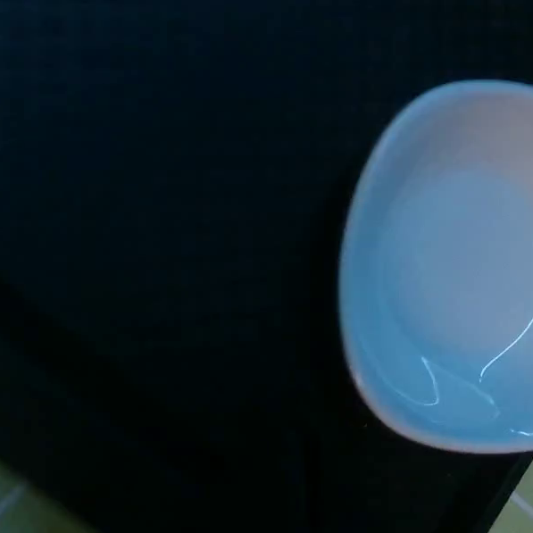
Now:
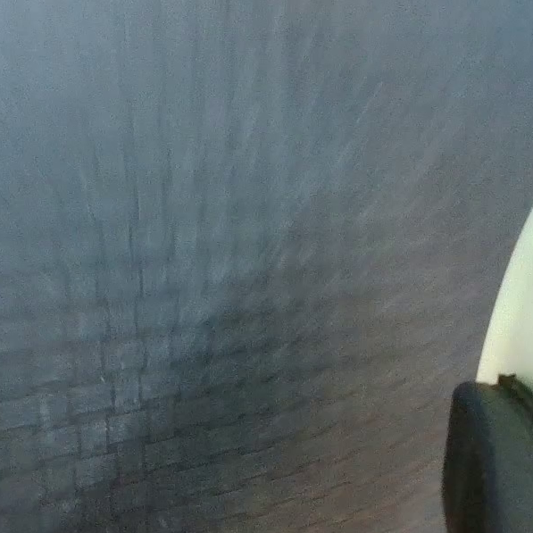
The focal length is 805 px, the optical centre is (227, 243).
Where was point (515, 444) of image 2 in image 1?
on the gripper
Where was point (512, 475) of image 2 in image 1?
on the gripper
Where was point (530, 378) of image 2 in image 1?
moved
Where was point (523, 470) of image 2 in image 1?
on the gripper
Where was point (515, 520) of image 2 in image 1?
on the gripper
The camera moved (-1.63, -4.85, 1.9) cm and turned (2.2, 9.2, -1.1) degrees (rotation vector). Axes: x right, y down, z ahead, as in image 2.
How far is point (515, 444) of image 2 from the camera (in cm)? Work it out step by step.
Match in image 1: it moves with the camera, so can't triangulate
Depth by eye ~ 9.8 cm
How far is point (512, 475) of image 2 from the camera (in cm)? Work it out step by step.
Match in image 1: it moves with the camera, so can't triangulate
Depth by eye ~ 9.2 cm
